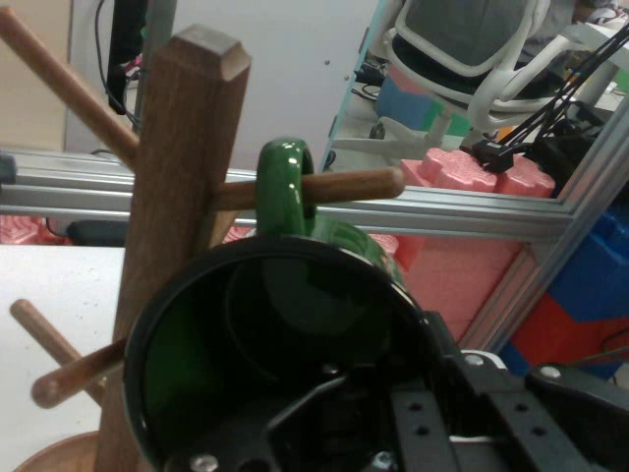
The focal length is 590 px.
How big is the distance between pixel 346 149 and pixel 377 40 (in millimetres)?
430

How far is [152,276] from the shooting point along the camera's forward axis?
0.203 m

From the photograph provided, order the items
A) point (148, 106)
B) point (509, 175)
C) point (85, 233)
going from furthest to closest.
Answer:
1. point (509, 175)
2. point (85, 233)
3. point (148, 106)

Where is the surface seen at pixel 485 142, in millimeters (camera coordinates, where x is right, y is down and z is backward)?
(323, -177, -1133)

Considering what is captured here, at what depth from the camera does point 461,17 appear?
1661 millimetres

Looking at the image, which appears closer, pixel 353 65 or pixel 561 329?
pixel 353 65

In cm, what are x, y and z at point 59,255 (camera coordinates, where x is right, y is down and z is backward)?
(-22.8, 1.8, -53.5)

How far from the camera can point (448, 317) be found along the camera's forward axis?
4.207 ft

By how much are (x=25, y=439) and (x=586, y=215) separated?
3.241 ft

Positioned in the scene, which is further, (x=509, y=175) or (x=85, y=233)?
(x=509, y=175)

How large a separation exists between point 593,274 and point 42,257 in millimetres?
989

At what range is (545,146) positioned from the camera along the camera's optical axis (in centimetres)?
121.9

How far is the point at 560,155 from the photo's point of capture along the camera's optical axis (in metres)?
1.193

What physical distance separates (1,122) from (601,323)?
1126 millimetres

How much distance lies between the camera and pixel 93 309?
0.496 m

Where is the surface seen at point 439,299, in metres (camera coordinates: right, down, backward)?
(0.258, 0.132, -1.228)

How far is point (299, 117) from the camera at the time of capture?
1.021 metres

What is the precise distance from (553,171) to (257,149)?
0.601m

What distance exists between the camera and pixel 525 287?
1.210 m

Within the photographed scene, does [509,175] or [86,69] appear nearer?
[86,69]

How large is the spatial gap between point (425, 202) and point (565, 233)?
1.146 ft

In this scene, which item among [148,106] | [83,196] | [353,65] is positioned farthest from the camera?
[353,65]

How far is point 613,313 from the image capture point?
1199 millimetres
